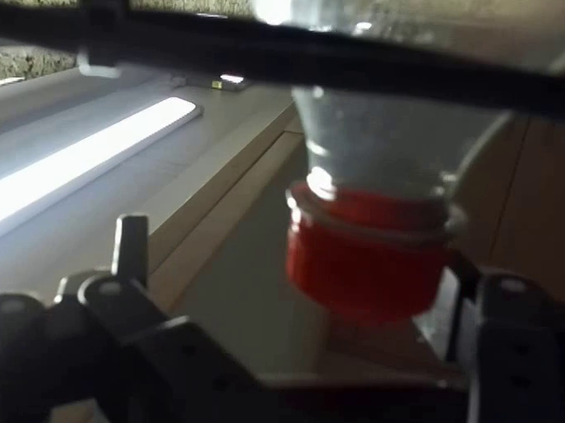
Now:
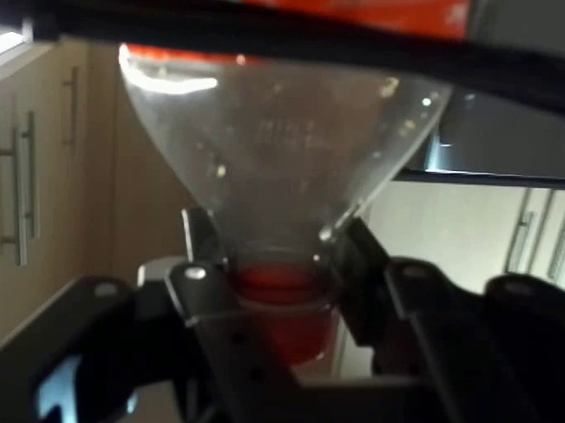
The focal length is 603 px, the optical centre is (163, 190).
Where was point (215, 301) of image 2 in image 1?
on the gripper
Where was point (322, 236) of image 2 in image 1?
moved
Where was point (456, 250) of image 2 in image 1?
out of view
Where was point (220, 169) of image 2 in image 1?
moved
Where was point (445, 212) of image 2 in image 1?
out of view
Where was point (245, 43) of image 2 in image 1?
moved
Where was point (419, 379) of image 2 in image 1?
on the gripper
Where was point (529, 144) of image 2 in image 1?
out of view
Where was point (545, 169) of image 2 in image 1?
out of view
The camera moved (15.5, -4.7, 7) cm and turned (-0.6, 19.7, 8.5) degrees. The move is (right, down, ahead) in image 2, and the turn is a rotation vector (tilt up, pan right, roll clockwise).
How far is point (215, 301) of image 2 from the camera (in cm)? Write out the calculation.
Same point in image 1: it moves with the camera, so can't triangulate
Depth ~ 11.6 cm
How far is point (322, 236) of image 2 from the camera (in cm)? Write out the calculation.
Same point in image 1: it moved, so can't triangulate
Depth ~ 13.4 cm
